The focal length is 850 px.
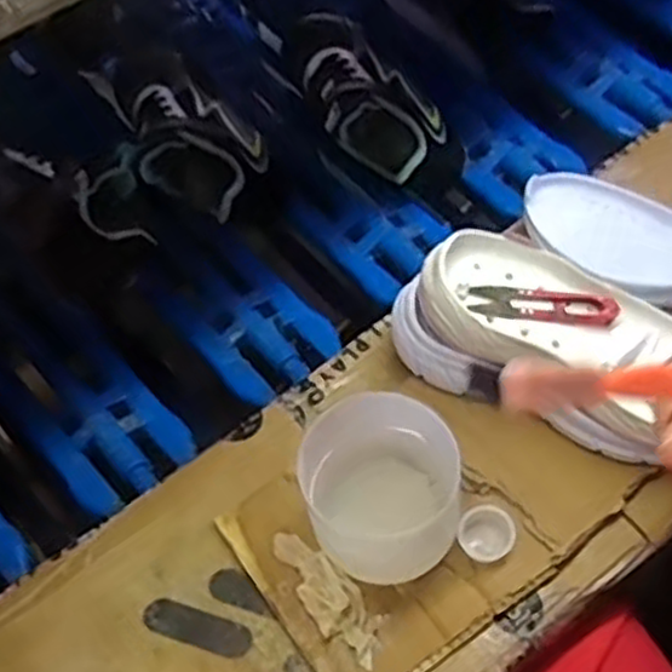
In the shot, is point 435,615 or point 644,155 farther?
point 644,155

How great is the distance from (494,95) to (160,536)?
0.530 m

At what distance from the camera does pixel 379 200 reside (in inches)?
30.89

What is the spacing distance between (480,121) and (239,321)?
30.9 centimetres

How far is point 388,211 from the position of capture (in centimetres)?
77.9

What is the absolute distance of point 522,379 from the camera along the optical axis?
21.4cm

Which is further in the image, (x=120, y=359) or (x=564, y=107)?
(x=564, y=107)

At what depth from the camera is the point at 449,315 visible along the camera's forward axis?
0.549 metres

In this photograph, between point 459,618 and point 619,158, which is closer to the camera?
point 459,618

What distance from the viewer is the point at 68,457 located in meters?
0.666

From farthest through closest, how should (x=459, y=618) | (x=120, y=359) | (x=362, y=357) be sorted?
(x=120, y=359)
(x=362, y=357)
(x=459, y=618)

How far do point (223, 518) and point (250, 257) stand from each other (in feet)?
0.851

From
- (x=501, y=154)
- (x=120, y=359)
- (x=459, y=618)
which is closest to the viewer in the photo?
(x=459, y=618)

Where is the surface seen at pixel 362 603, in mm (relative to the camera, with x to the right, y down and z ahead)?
(17, 168, 516)

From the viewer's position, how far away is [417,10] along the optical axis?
88.0 centimetres

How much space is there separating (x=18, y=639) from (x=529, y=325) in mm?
382

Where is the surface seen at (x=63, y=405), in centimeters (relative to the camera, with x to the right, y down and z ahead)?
(-21.1, 5.7, 69.0)

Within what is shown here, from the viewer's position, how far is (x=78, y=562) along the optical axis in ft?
1.836

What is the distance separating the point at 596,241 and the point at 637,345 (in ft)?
0.402

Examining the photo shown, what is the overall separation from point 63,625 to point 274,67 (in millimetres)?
548

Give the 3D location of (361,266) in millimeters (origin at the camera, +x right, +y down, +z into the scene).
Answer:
(24, -55, 743)

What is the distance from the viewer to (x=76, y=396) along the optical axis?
0.692m

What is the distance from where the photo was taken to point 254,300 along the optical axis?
72.5cm
